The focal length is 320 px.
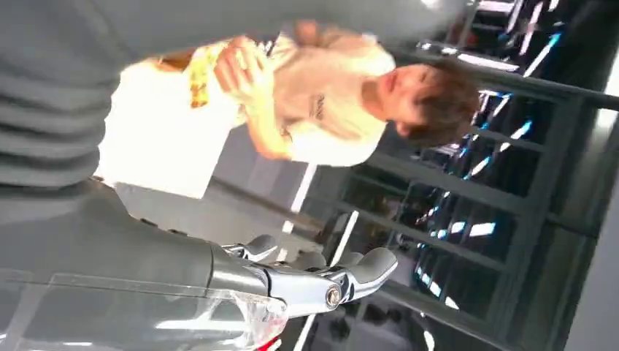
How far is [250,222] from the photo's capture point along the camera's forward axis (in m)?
1.196

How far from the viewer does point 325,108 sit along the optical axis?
89.7 centimetres

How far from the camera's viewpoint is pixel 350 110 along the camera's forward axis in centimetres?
88.7

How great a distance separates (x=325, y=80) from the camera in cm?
89.9

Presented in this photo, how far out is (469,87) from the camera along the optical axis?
28.20 inches

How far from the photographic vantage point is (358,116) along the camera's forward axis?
88.8 cm

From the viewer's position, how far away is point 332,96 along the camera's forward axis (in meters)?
0.895

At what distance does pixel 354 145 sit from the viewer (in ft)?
2.991

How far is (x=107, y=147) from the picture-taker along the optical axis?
476 mm
